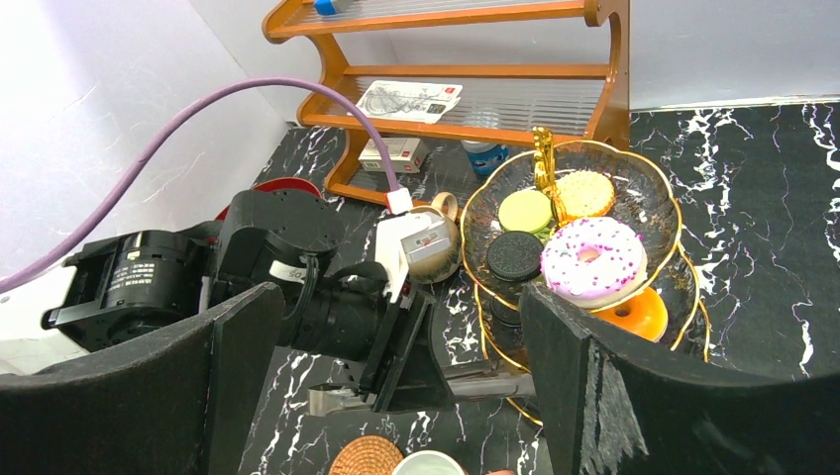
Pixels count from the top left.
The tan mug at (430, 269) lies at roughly 58.0 centimeters from the camera.
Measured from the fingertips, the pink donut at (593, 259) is 18.0 centimeters away.
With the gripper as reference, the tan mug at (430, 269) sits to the right.
